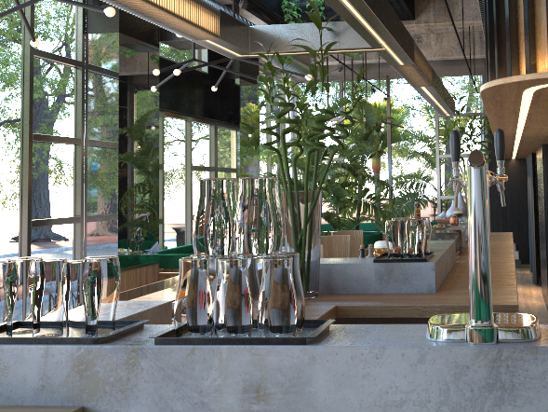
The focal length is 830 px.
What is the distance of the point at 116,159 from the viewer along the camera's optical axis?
9020 mm

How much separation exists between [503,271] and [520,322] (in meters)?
2.97

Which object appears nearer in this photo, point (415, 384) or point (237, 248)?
point (415, 384)

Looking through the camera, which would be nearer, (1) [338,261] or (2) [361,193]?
(1) [338,261]

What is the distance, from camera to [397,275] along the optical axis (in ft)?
13.6

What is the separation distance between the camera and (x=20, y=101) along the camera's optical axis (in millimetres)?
8083

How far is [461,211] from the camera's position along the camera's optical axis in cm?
741

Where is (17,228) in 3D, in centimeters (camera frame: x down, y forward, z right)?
(19, 809, -233)

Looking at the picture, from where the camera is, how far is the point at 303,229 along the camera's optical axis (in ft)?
13.2

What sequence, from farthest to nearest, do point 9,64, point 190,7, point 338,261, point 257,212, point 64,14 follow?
point 64,14 > point 9,64 > point 338,261 > point 190,7 > point 257,212

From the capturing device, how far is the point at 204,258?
7.28 ft

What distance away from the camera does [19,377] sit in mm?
2307

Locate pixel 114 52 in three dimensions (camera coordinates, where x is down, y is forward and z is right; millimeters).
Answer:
(-1638, 9004, -1684)

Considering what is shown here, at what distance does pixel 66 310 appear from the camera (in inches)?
90.8

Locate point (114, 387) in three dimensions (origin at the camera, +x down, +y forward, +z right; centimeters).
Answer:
(45, 223, -39)

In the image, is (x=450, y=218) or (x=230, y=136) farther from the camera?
(x=230, y=136)

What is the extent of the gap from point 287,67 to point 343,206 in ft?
8.12

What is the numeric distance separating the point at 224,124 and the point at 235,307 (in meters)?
10.8

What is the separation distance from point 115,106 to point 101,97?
0.19 metres

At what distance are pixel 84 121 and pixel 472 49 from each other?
8509 millimetres

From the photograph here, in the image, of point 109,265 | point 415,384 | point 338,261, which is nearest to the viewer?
point 415,384

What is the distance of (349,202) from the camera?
12690 mm

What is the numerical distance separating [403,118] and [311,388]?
577 inches
